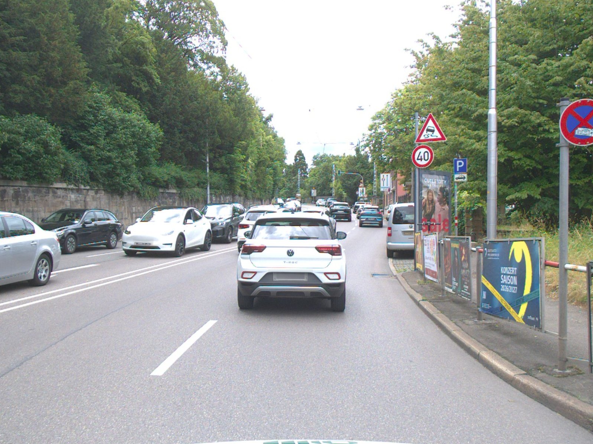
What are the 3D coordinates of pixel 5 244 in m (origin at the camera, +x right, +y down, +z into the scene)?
(-5.30, 0.39, 10.79)

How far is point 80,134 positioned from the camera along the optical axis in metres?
27.6

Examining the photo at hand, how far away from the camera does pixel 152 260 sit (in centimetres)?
1850

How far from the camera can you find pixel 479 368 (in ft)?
21.0

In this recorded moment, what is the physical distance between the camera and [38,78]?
75.7 ft

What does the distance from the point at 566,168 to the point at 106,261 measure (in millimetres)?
14858

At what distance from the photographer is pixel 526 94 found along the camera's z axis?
740 inches

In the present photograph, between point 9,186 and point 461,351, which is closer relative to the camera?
point 461,351

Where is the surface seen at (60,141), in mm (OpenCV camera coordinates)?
(-9630, -3152, 24225)

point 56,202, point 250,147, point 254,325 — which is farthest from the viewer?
point 250,147

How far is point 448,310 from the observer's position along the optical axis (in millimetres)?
9426

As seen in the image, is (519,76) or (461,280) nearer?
(461,280)

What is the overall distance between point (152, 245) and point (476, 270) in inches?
502

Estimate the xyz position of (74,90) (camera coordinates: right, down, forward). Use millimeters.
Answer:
(-9318, -5254, 24921)

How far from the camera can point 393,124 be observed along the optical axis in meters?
46.7

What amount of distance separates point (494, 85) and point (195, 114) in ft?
79.0

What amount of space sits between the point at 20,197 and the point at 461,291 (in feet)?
62.0

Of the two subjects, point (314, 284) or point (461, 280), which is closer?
point (314, 284)

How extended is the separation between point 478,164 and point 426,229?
867 centimetres

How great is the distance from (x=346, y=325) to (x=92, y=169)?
21.6m

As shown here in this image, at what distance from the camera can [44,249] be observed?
1203 centimetres

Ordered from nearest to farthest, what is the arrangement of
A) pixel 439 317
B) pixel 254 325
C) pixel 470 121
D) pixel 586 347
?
pixel 586 347
pixel 254 325
pixel 439 317
pixel 470 121

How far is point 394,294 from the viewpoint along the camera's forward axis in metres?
11.9
